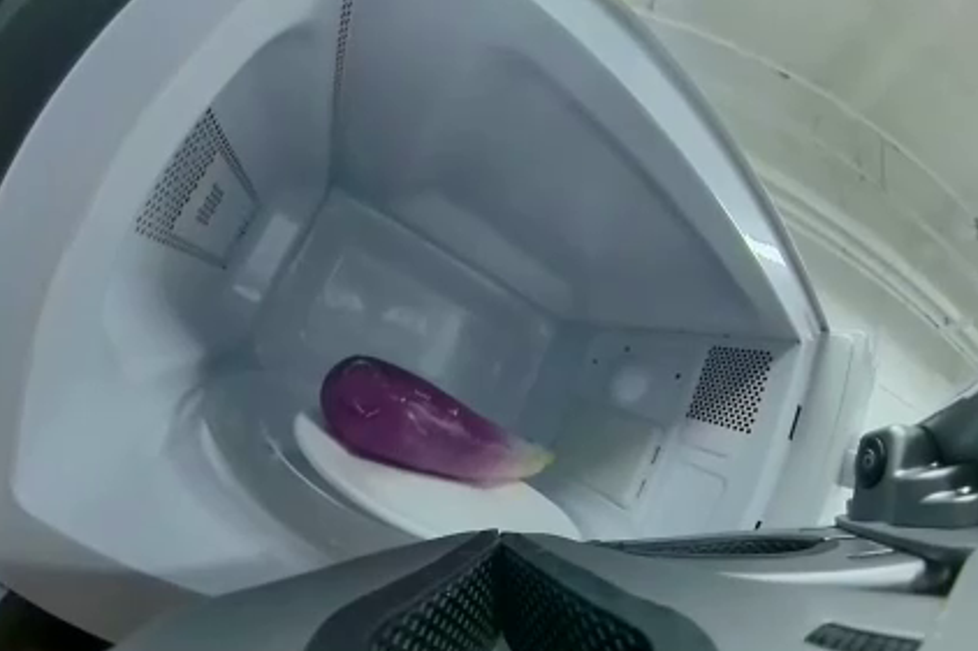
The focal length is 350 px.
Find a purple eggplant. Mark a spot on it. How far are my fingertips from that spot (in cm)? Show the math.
Where the fingertips would meet: pixel (532, 513), depth ≈ 11.0 cm
Purple eggplant: pixel (381, 411), depth ≈ 14.8 cm
Ahead = object depth - fingertip depth = 14.8 - 11.0 = 3.8 cm
Right of the fingertips ≈ -6.4 cm
Down from the fingertips ≈ -2.8 cm
Straight-line distance = √(ahead² + right² + down²) = √(3.8² + (-6.4)² + (-2.8)²) = 8.0 cm
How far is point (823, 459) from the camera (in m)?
0.173
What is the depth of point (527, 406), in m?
0.366
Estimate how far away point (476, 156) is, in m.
0.174
